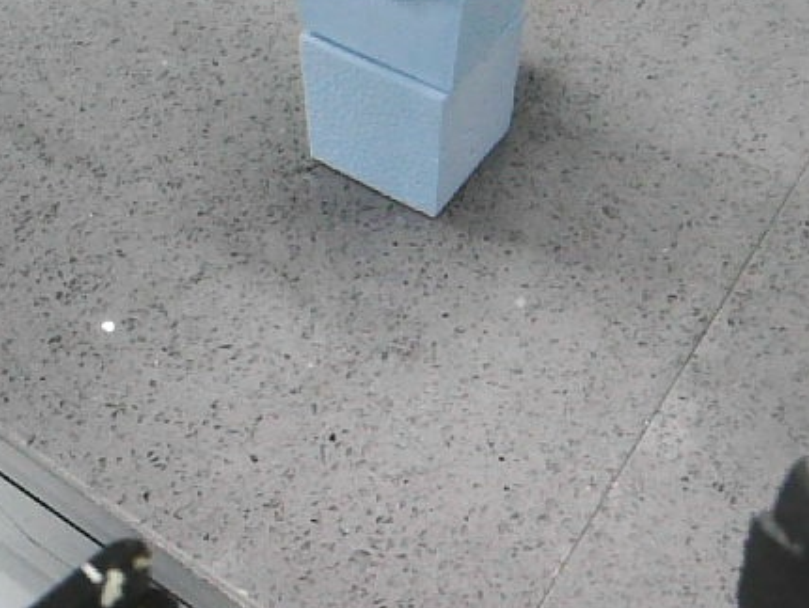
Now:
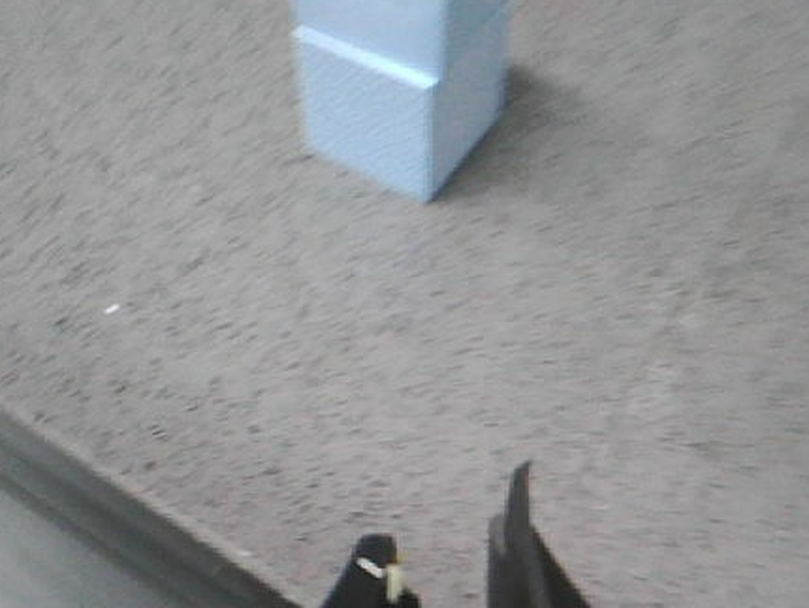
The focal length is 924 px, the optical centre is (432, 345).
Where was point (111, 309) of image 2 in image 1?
[107, 327]
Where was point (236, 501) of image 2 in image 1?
[233, 536]
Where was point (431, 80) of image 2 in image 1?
[442, 91]
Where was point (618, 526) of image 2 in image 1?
[632, 568]
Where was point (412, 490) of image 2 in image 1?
[418, 527]
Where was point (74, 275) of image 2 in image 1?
[68, 291]
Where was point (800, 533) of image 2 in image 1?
out of view
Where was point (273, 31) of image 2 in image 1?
[278, 32]
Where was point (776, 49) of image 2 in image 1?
[800, 59]
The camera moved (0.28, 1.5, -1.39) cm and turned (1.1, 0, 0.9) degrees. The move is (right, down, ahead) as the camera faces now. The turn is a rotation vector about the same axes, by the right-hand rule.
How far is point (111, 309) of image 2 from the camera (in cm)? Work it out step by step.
Match in image 1: (107, 327)
Lens distortion: small
Corrected for the turn = (107, 327) rotated by (-1.1, 0, -0.9) degrees = (107, 350)
Parallax in y = 350 - 309 = 41 px
Pixels from centre = 350 - 345 = 5 px
Depth = (focal length × move down - pixels from centre × move ahead) / parallax = (924 × 1.5 - 5 × (-1.39)) / 41 = (1386 - (-6.95)) / 41 = 1392.95 / 41 = 34.0 cm
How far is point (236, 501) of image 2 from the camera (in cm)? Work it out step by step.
Match in image 1: (233, 536)
Lens distortion: small
Corrected for the turn = (233, 536) rotated by (-1.1, 0, -0.9) degrees = (235, 558)
Parallax in y = 558 - 501 = 57 px
Pixels from centre = 558 - 345 = 213 px
Depth = (focal length × move down - pixels from centre × move ahead) / parallax = (924 × 1.5 - 213 × (-1.39)) / 57 = (1386 - (-296.07)) / 57 = 1682.07 / 57 = 29.5 cm
